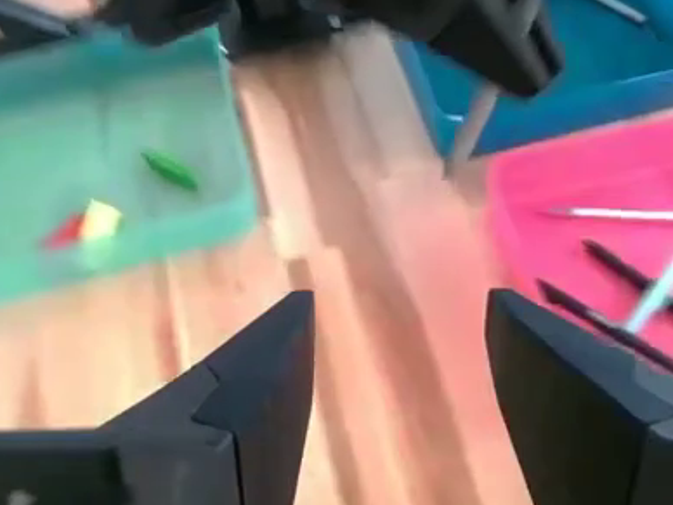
If the right half of the photo were blacked out, could you still see the green eraser at x=172, y=169?

yes

The green eraser at x=172, y=169 would fall on which page of a book spread, right or left, if the image is printed mirrored?

right

